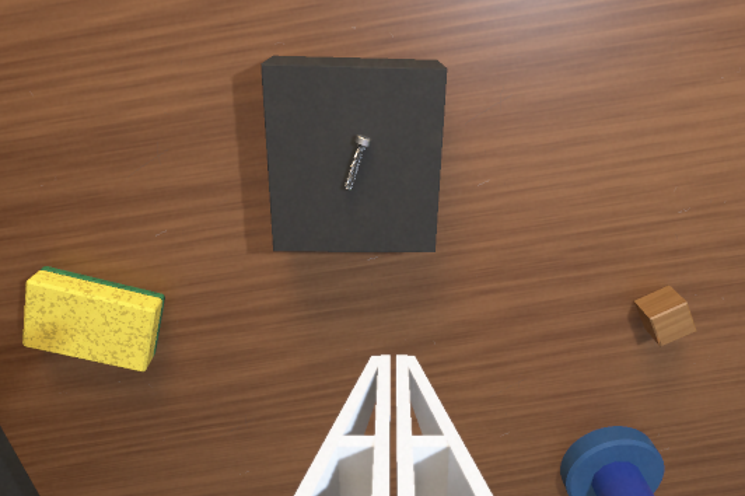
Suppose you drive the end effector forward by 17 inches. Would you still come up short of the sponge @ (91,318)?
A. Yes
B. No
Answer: B. No
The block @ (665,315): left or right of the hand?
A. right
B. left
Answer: A. right
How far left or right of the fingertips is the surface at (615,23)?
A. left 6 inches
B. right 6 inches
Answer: B. right 6 inches
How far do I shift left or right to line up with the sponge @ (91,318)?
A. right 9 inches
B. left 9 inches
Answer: B. left 9 inches
